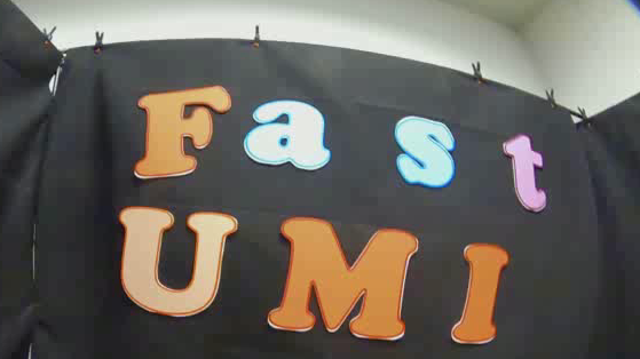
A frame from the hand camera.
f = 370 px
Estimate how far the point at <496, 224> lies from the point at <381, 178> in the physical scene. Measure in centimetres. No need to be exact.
40 cm.
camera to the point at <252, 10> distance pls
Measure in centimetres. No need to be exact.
128 cm.
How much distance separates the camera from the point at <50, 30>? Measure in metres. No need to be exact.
1.02 m.
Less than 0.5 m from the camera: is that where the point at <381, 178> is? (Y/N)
N.
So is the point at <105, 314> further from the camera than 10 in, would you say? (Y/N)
Y.
